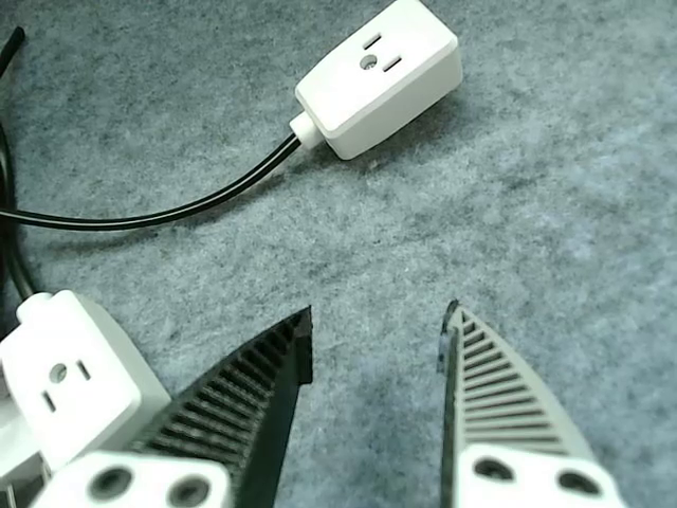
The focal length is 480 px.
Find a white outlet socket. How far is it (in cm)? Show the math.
Location: (380, 76)
Edges: (317, 125), (448, 27)
Apparent size = √((448 − 317)² + (125 − 27)²) = 164 px
Real size ≈ 4.8 cm
Distance from the camera = focal length × real size ÷ apparent size = 480 × 4.8 ÷ 164 = 14.0 cm
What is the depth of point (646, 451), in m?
0.11
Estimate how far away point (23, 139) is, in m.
0.20
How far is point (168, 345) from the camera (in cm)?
14.9
